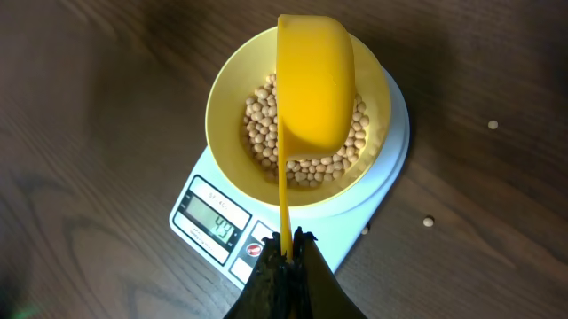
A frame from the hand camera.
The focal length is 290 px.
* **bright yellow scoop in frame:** Y
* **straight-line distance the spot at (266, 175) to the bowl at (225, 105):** 5.8 cm
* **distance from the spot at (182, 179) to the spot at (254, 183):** 12.9 cm
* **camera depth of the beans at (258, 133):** 21.3 cm
